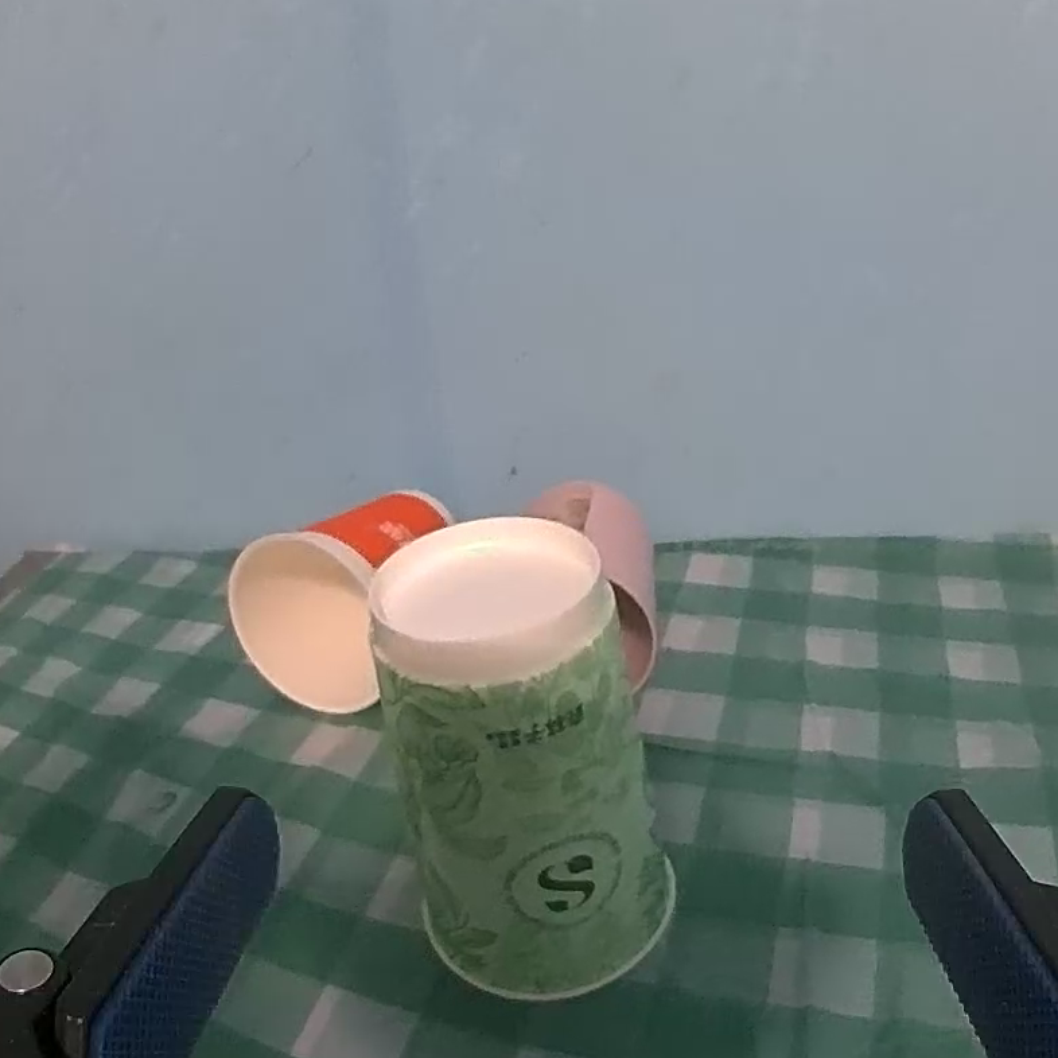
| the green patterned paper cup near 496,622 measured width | 6.4 cm |
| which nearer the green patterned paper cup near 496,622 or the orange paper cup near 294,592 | the green patterned paper cup |
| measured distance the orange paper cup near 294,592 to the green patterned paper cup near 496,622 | 21.7 cm |
